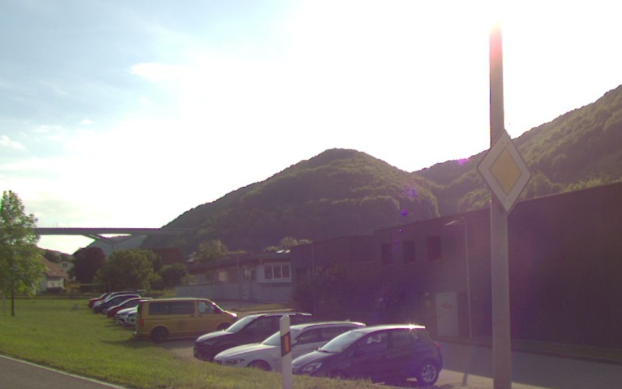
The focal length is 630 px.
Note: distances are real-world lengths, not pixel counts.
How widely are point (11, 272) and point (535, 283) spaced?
33835 mm

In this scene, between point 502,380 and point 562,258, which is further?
point 562,258

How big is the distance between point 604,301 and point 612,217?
2.92 m

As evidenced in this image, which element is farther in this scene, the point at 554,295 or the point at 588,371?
the point at 554,295

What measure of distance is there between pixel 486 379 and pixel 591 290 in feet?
27.4

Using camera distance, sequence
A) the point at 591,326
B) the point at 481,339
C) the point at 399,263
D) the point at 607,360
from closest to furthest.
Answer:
1. the point at 607,360
2. the point at 591,326
3. the point at 481,339
4. the point at 399,263

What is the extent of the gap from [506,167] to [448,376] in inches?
462

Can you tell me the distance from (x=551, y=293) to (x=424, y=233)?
376 inches

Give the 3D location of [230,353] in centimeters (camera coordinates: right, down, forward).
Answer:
(-212, 413, 1695)

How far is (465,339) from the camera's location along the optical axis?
2640cm

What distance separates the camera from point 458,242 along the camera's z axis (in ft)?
96.8

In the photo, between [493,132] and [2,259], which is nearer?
[493,132]

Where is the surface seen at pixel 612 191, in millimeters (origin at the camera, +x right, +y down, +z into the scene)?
(10504, -125, 21170)

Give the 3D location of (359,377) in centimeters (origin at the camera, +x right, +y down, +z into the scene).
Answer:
(113, 410, 1427)

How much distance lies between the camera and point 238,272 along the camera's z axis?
73.3 metres

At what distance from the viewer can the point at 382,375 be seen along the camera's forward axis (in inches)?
568

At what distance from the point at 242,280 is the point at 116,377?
62573 millimetres

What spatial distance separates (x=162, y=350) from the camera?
2684 centimetres

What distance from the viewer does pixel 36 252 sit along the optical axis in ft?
142

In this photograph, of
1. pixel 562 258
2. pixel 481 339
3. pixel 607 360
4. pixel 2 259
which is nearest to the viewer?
pixel 607 360

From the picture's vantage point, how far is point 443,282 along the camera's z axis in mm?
30736

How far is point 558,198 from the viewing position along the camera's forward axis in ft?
77.6

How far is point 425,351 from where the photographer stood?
15.0m
